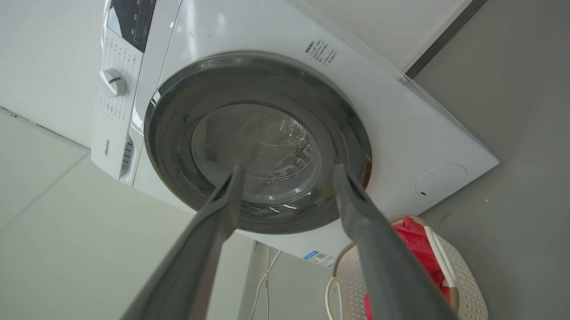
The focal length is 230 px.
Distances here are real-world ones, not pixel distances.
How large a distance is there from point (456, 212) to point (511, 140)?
21.0cm

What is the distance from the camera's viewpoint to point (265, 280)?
1332mm

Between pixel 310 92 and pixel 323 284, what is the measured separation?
771 mm

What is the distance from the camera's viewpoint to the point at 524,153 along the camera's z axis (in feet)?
1.56

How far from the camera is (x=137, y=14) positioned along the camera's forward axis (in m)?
0.36

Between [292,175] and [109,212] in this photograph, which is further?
[109,212]

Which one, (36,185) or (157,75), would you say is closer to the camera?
(157,75)

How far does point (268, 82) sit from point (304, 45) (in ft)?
0.28

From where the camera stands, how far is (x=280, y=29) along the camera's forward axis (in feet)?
1.16

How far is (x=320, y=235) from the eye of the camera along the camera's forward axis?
0.69 m

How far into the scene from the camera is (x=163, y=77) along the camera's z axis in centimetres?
42.8

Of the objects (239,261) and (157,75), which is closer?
(157,75)

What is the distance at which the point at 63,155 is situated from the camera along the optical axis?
1.00m

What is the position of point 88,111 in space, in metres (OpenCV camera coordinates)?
(-0.990, -0.243, 1.114)

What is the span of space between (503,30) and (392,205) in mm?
646

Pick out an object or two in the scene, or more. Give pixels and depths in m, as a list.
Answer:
- door (176, 134): 0.471 m

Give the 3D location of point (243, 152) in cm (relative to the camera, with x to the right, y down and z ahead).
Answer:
(-10.4, -1.9, 56.3)

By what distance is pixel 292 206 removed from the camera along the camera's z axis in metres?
0.60
